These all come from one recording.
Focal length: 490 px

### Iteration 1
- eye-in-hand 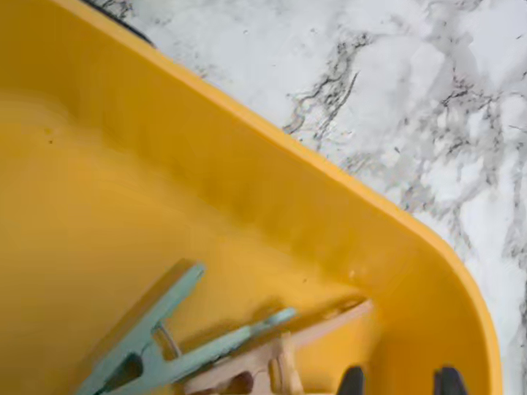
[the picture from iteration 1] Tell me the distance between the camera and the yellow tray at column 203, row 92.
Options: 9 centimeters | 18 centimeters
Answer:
18 centimeters

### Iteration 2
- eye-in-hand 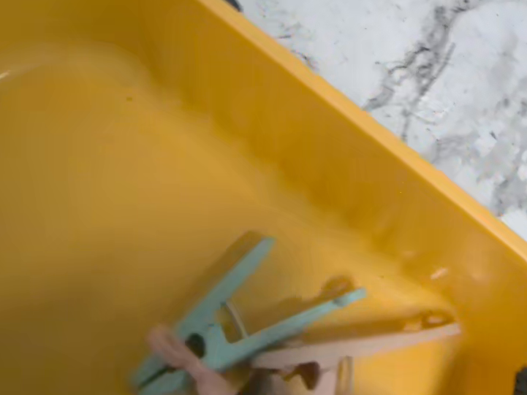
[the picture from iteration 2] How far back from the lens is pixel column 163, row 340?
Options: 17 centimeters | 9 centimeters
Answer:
17 centimeters
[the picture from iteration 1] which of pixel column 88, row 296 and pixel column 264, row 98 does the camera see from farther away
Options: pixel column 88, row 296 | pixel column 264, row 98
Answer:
pixel column 264, row 98
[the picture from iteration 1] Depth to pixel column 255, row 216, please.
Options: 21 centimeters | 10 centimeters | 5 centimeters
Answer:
21 centimeters
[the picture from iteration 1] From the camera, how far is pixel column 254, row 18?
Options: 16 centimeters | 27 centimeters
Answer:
27 centimeters
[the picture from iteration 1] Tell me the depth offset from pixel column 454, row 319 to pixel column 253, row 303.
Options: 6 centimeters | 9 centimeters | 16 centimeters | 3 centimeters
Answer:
3 centimeters
